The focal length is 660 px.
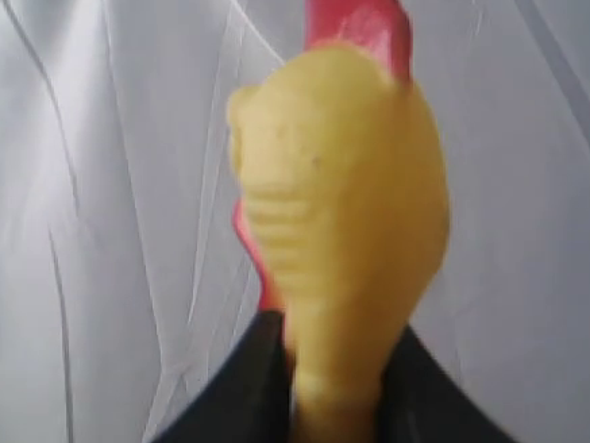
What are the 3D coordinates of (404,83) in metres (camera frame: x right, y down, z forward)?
(0.016, -0.020, 0.094)

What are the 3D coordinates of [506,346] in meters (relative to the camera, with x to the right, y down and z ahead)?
(0.186, 0.110, 0.587)

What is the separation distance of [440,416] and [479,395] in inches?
21.43

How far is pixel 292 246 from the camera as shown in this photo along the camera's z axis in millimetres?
92

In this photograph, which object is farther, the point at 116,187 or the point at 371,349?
the point at 116,187

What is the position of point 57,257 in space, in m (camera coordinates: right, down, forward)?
(-0.244, 0.036, 0.706)

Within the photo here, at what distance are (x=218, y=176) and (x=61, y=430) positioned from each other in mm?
292

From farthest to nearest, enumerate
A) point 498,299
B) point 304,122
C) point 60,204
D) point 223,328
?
1. point 60,204
2. point 223,328
3. point 498,299
4. point 304,122

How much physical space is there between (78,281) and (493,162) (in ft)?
1.405

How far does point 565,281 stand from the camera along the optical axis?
57.8cm

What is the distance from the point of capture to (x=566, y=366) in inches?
22.62

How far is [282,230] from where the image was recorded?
9.3cm

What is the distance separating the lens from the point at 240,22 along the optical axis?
68.0 cm

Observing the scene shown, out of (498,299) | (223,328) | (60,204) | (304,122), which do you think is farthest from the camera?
(60,204)

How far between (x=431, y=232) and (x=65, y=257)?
66.0 centimetres

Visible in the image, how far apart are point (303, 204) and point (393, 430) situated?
31 millimetres

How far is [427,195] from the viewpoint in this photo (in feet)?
0.310

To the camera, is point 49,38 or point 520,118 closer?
point 520,118

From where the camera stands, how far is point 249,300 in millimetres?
659

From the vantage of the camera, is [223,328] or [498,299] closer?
[498,299]

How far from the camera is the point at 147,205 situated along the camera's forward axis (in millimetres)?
690

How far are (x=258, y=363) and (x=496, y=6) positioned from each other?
23.12 inches

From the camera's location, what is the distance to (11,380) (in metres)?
0.703
